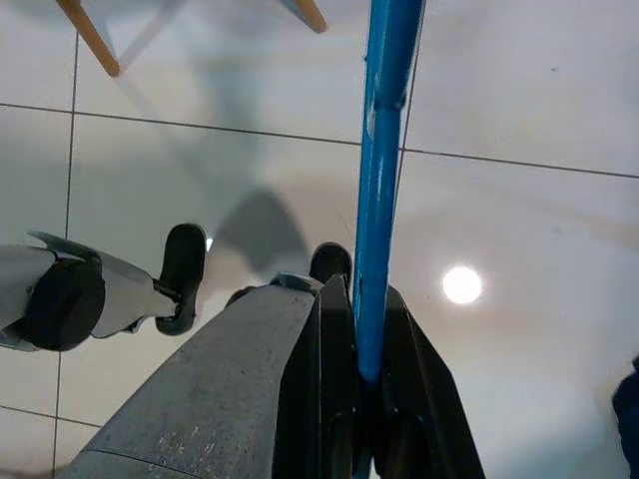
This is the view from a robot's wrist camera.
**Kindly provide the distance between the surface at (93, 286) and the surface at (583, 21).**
They're about 73.4 centimetres apart.

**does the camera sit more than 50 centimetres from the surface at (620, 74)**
yep

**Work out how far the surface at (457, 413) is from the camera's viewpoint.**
It's roughly 6.7 centimetres from the lens.

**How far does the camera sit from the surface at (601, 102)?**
Its depth is about 59.6 centimetres.

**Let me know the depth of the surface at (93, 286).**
About 39.7 centimetres.

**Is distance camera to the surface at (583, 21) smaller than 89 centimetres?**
yep

